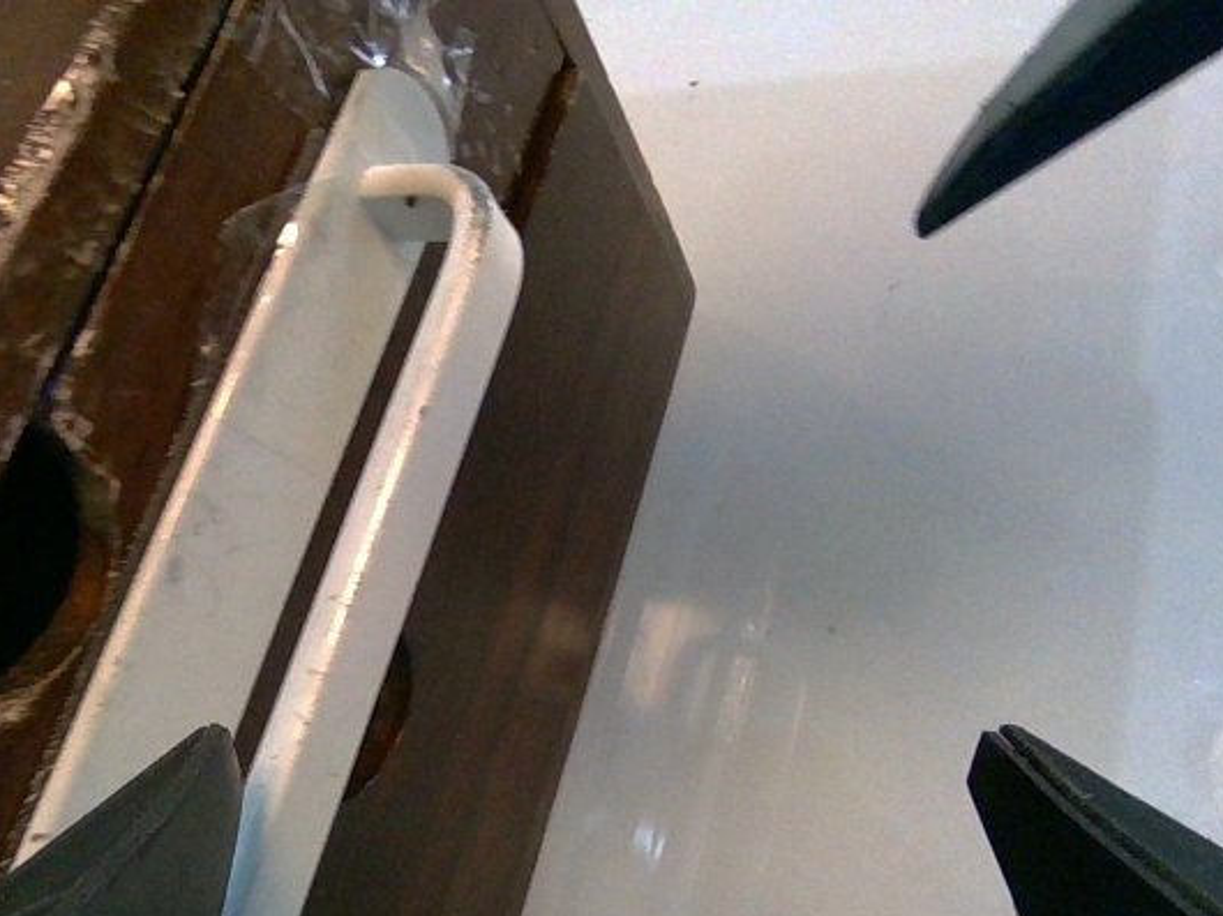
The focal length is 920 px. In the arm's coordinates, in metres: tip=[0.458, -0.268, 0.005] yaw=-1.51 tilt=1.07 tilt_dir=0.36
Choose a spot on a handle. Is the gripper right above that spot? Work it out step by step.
Handle: pixel (356, 531)
Where the gripper would land: (849, 909)
Gap right in the image ≈ -0.035 m
Gap up in the image ≈ 0.032 m
Image right, in the arm's axes = (cos(yaw), sin(yaw)) = (cos(-1.51), sin(-1.51)) = (0.061, -0.998)
Image up, in the arm's axes = (-sin(yaw), cos(yaw)) = (0.998, 0.061)
Move = gap right × image right + gap up × image up = -0.035 × (0.061, -0.998) + 0.032 × (0.998, 0.061) = (0.030, 0.037) m
Target = tip + move = (0.458, -0.268) + (0.030, 0.037) = (0.488, -0.231) m
Length of the move = √(0.030² + 0.037²) = 0.048 m
Lined up (within 0.02 m)? 0.048 ≥ 0.02, so no
